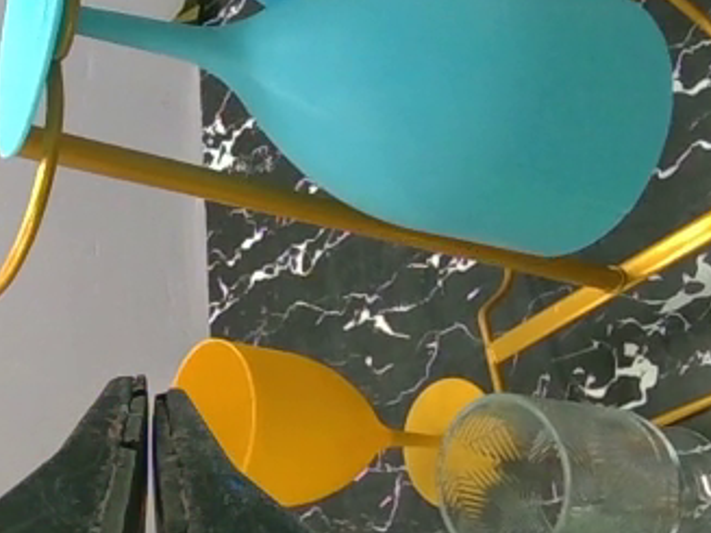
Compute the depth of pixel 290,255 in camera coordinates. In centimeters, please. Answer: about 72.0 centimeters
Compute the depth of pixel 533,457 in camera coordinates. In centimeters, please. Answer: about 41.4 centimeters
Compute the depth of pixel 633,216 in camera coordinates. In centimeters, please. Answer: about 49.6 centimeters
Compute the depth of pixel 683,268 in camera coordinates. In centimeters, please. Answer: about 47.1 centimeters
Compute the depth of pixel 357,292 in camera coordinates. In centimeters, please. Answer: about 65.1 centimeters
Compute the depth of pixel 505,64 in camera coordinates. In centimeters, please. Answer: about 25.4 centimeters
